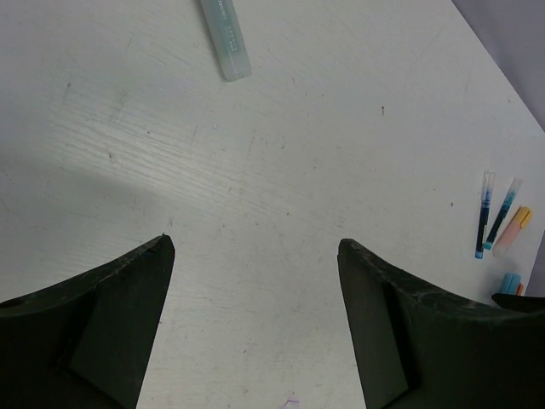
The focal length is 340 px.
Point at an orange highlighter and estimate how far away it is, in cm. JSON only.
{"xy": [523, 216], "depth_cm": 59.7}
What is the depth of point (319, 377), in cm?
38.3
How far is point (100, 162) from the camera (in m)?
0.226
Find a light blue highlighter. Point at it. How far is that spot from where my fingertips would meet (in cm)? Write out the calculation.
Where the fingertips would meet: at (254, 245), depth ≈ 14.9 cm
Light blue highlighter: at (220, 14), depth ≈ 23.9 cm
Ahead = object depth − fingertip depth = 23.9 − 14.9 = 9.0 cm
Right of the fingertips ≈ -2.8 cm
Down from the fingertips ≈ -15.5 cm
Straight-line distance = √(ahead² + right² + down²) = √(9.0² + (-2.8)² + (-15.5)²) = 18.1 cm
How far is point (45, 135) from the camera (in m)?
0.207
